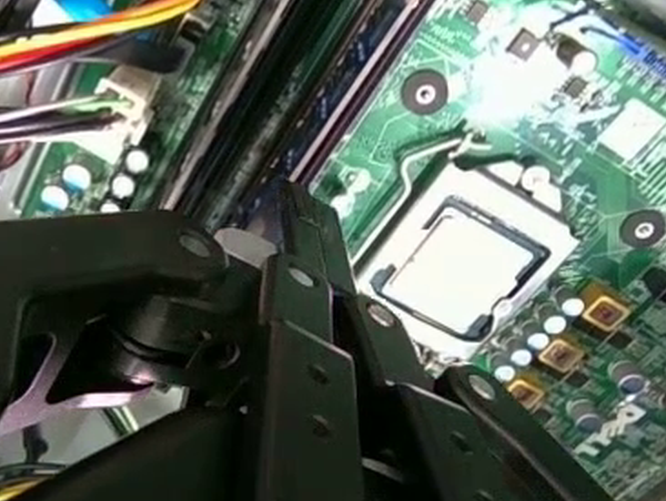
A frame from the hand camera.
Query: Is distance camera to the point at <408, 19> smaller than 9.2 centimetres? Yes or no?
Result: No
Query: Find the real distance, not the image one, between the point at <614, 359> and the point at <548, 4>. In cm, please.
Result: 11.4
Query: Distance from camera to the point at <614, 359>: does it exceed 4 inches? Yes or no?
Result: Yes
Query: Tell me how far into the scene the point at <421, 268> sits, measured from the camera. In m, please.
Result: 0.212
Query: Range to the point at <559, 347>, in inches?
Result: 8.8
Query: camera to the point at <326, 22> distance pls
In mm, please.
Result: 175
